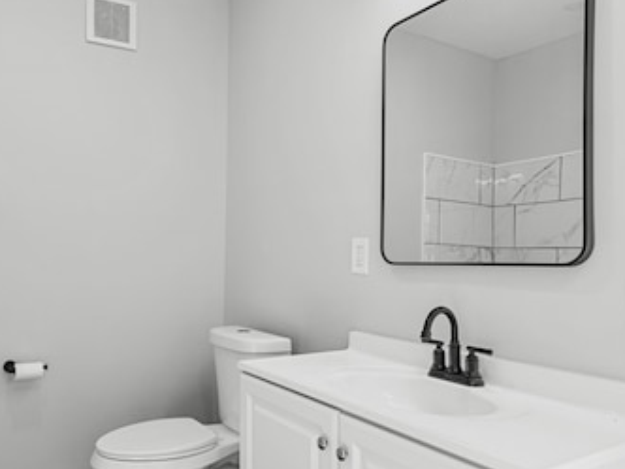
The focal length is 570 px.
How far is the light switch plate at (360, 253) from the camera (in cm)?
199.6
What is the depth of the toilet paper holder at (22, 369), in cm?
235.0
